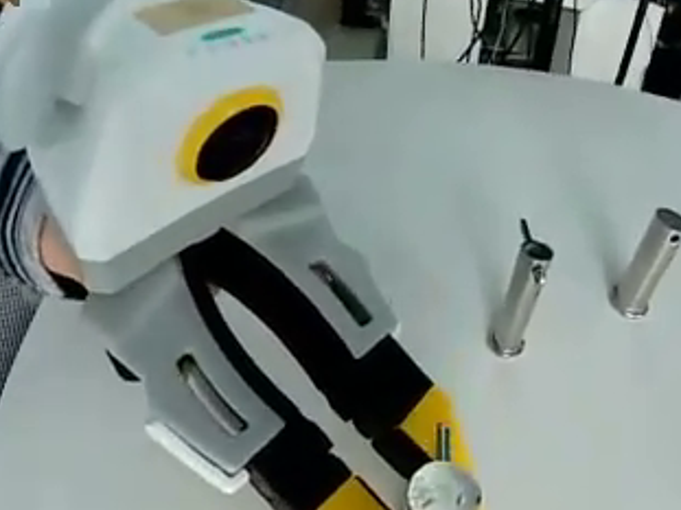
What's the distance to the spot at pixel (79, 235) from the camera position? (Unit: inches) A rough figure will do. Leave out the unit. 4
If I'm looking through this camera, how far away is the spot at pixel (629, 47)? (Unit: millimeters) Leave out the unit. 1449
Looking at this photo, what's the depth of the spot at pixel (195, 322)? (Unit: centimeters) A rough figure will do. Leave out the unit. 13
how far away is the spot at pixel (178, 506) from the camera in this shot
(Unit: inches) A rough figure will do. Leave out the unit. 6
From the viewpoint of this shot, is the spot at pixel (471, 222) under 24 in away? Yep.
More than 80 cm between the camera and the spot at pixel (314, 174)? Nope.
